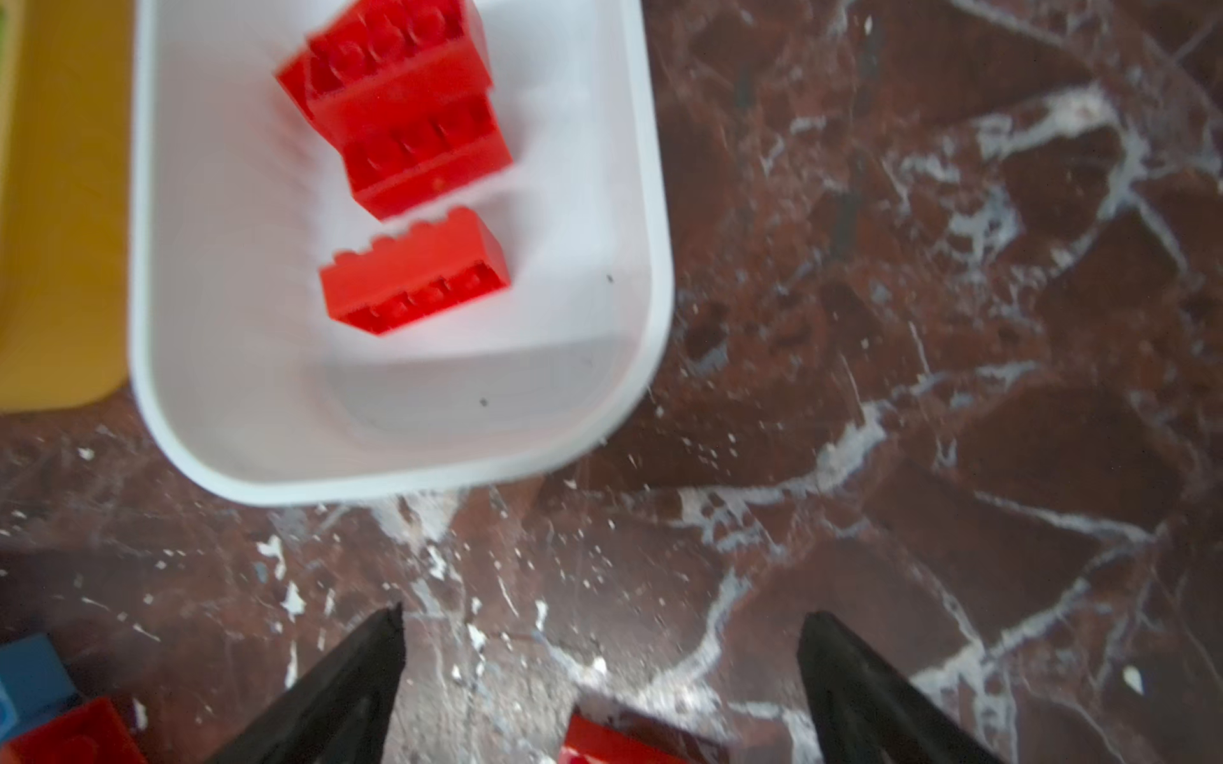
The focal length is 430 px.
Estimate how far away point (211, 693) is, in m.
0.184
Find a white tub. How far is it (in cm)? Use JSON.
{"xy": [290, 409], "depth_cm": 16.6}
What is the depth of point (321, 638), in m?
0.181
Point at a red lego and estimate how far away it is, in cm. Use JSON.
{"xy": [427, 272], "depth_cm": 15.8}
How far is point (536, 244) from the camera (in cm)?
18.7
